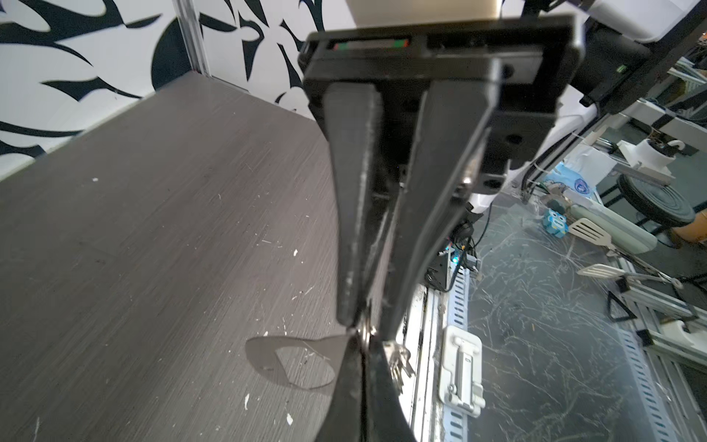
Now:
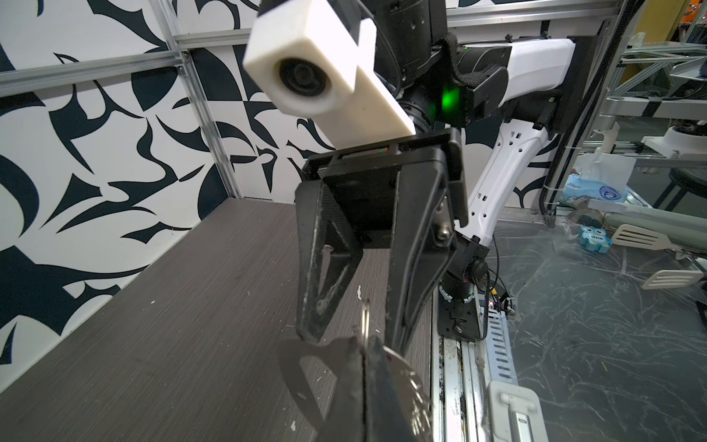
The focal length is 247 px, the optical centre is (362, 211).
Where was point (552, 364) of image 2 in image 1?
[496, 319]
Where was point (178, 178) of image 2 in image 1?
[124, 22]
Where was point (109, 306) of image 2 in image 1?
[31, 171]
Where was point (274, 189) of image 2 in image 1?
[253, 78]
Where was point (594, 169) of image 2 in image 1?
[578, 161]
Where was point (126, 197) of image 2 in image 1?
[46, 26]
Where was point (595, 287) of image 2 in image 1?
[544, 264]
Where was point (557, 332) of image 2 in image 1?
[506, 295]
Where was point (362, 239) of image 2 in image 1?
moved
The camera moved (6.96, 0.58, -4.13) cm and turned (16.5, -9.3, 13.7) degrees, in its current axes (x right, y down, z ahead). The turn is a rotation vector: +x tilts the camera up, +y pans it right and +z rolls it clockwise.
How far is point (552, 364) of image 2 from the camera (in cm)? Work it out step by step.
Same point in image 1: (496, 319)
Lens distortion: small, but non-square pixels can throw off triangulation
Depth: about 39.4 cm
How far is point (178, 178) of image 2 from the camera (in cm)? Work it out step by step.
Same point in image 1: (124, 22)
Lens distortion: small, but non-square pixels can throw off triangulation
Depth: about 73.7 cm
